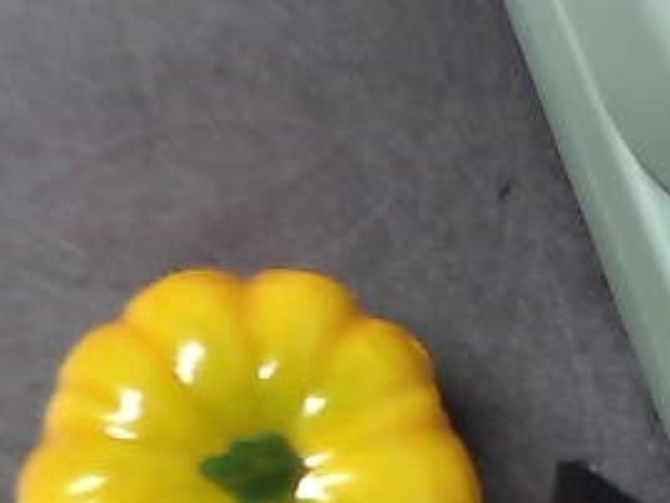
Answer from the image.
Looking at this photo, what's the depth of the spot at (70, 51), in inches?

10.6

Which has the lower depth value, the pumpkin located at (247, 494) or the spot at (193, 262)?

pumpkin located at (247, 494)

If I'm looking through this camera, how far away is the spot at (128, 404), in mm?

186

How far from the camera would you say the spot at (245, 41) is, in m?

0.272

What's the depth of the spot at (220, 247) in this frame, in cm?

25.3

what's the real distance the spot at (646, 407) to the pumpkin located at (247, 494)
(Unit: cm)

10.3

